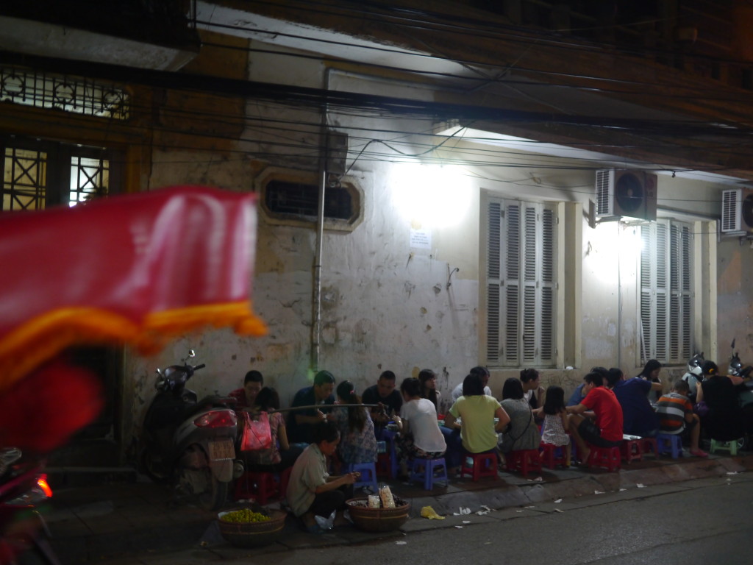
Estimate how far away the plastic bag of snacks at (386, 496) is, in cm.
712.1
